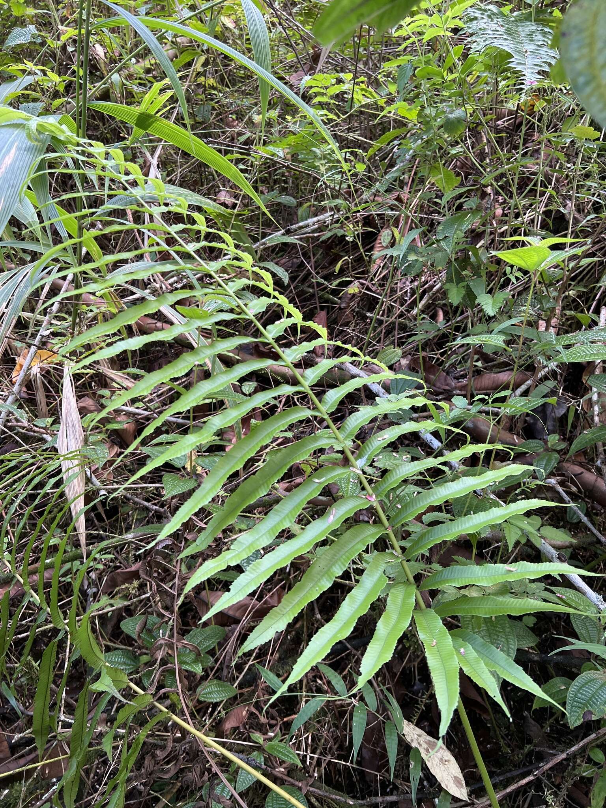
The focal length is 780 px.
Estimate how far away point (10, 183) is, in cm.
97.9
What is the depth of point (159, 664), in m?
1.23
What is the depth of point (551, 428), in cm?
149.0
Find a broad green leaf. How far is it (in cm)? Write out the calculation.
Location: (242, 60)
Edge pixels: (101, 22), (343, 160)
Size in the image = sqrt((343 - 101)**2 + (160 - 22)**2) = 279 px
True size ~ 38.0 cm
Distance from the camera = focal length * true size / size in the image = 780 * 38.0 / 279 = 106.2 cm
